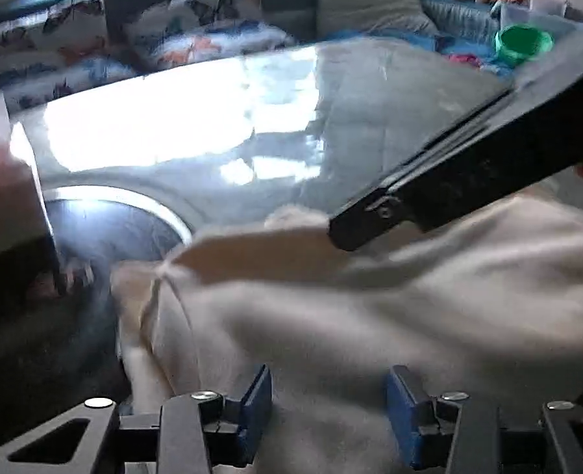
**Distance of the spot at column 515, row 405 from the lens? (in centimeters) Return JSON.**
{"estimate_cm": 15.7}

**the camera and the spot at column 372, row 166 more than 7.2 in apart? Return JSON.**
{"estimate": true}

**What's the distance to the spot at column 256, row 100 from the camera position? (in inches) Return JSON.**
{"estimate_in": 19.1}

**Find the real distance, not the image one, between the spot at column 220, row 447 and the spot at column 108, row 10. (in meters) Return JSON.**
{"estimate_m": 1.917}

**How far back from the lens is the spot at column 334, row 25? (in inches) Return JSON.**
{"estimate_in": 81.7}

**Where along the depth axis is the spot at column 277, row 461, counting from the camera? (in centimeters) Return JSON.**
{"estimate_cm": 14.3}

